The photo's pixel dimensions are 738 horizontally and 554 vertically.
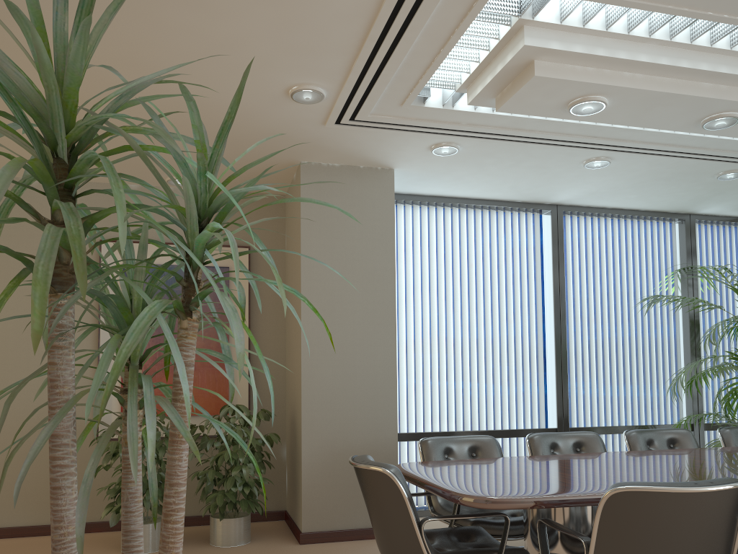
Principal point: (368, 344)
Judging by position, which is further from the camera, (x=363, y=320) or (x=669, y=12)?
(x=363, y=320)

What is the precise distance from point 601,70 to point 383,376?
273 centimetres

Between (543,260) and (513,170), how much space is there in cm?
141

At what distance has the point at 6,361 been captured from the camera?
534 cm

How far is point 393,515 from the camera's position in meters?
3.02

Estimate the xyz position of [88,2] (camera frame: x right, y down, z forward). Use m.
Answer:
(-0.47, -0.58, 1.07)

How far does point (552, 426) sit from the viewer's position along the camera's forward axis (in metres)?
6.41

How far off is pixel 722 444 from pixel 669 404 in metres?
1.73

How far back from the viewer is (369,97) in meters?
3.98

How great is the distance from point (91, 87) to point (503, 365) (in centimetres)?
428

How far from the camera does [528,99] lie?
365cm

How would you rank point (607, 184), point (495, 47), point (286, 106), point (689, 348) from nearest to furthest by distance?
point (495, 47) < point (286, 106) < point (607, 184) < point (689, 348)

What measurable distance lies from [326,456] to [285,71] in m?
2.83

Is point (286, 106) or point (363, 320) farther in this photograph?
point (363, 320)

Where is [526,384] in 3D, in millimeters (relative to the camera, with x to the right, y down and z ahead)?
(1578, 402, 6369)

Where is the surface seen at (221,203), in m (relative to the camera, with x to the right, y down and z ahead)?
(-0.27, -0.26, 1.18)

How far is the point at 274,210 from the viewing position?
600 cm

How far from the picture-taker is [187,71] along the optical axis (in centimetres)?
365

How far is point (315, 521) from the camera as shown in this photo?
4.99 meters

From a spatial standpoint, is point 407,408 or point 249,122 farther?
point 407,408

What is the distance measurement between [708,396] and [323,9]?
5.97 metres

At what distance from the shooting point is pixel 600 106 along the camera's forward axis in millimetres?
3676

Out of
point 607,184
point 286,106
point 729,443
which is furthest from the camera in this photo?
point 607,184
